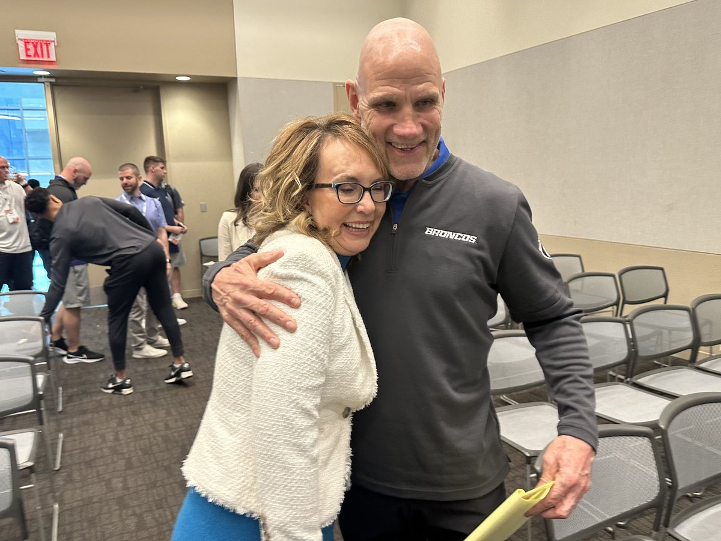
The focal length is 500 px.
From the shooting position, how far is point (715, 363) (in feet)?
9.99

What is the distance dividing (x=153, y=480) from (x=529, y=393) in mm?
2621

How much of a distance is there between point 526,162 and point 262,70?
358cm

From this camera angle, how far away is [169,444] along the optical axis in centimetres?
316

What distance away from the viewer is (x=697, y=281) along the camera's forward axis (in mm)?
4023

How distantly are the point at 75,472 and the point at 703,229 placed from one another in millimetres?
4747

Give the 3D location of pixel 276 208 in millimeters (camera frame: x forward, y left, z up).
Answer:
(1018, 173, 126)

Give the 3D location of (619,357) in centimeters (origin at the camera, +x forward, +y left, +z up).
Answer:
(280, -145, -49)

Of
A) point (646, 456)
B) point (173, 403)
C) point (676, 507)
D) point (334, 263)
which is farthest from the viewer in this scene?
point (173, 403)

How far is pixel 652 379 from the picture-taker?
9.43 ft

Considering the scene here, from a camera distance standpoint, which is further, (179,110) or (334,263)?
(179,110)

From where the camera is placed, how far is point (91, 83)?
618 centimetres

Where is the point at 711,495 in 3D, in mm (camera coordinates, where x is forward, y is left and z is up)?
(2506, -1768, -1130)

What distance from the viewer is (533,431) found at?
2332mm

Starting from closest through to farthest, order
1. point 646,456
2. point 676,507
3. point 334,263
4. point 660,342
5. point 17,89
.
point 334,263 < point 646,456 < point 676,507 < point 660,342 < point 17,89

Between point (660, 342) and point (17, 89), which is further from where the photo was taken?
point (17, 89)

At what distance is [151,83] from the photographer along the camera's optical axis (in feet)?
21.1

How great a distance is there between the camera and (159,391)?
3.93 metres

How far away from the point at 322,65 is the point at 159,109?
2279mm

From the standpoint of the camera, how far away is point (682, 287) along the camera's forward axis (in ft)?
13.6

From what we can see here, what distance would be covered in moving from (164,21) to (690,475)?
6.56 metres

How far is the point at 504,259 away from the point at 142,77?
6341 millimetres

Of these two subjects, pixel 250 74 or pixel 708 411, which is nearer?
pixel 708 411
